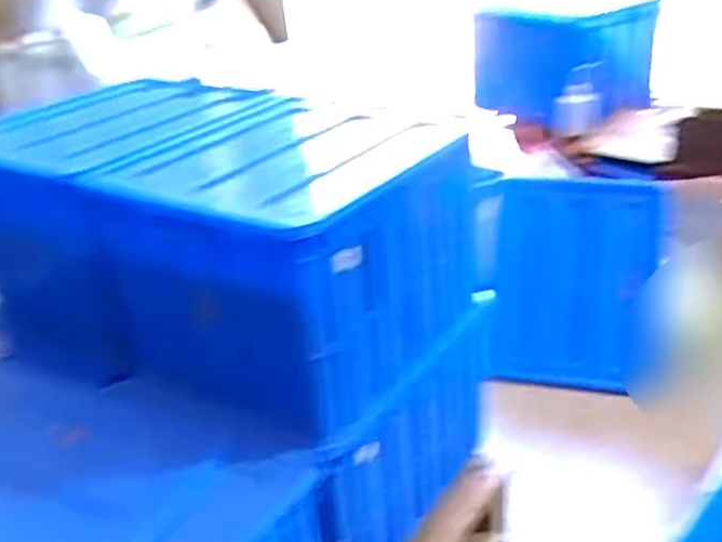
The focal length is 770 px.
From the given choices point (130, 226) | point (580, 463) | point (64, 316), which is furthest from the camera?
point (580, 463)

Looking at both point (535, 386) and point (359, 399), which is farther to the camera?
point (535, 386)

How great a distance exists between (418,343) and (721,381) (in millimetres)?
1156

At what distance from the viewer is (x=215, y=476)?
121.0 centimetres

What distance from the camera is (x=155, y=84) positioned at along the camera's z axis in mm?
1705

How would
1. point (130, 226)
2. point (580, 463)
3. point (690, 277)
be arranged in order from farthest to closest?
point (690, 277), point (580, 463), point (130, 226)

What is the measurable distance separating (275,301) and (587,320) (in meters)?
1.048

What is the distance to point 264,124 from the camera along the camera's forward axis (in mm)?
1471

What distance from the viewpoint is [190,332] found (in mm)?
1314

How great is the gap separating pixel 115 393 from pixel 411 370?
1.731 feet

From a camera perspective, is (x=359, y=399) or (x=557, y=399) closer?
(x=359, y=399)

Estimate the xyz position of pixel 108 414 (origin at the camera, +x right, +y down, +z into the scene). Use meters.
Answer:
(-0.425, 0.242, 1.318)

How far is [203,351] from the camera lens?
1319 mm

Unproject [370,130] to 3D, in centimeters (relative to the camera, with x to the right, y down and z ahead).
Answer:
(1.8, -27.3, 150.1)

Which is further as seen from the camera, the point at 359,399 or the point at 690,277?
the point at 690,277

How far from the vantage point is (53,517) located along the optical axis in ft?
3.753

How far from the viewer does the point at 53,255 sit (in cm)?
141.1

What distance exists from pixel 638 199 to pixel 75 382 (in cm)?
143.0

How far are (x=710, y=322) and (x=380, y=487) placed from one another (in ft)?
3.979

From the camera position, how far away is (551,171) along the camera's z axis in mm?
1995

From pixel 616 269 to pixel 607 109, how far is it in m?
0.427

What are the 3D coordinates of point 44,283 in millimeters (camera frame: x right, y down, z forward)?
(-585, 24, 1456)

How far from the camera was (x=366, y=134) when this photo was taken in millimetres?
1500
